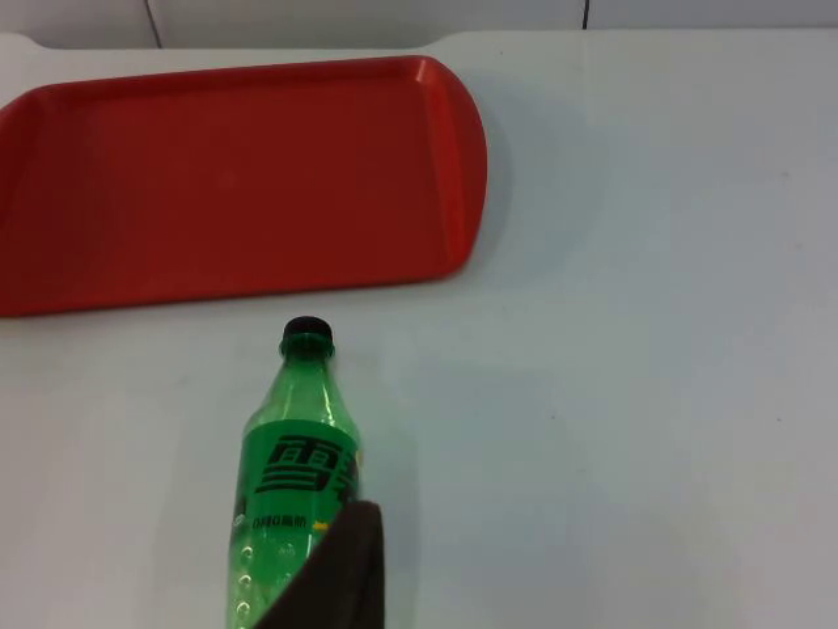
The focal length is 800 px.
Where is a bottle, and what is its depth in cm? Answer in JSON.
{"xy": [297, 465], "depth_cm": 37.6}
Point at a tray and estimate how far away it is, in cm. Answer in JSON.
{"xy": [237, 182], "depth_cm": 59.9}
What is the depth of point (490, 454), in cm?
44.4
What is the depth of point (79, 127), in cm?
65.2
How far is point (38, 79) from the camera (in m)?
0.707
